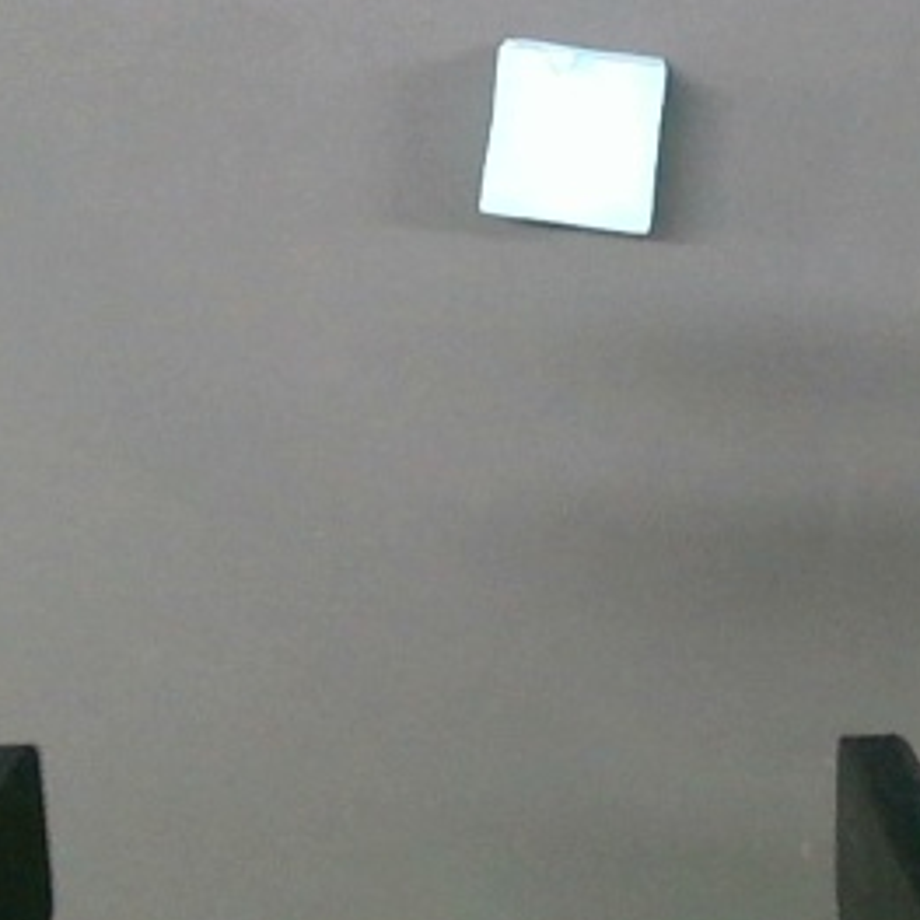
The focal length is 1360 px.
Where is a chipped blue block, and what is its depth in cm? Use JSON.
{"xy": [571, 159], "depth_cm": 51.2}
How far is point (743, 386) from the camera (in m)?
0.56
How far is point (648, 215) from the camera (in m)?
0.51
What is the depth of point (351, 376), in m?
0.56
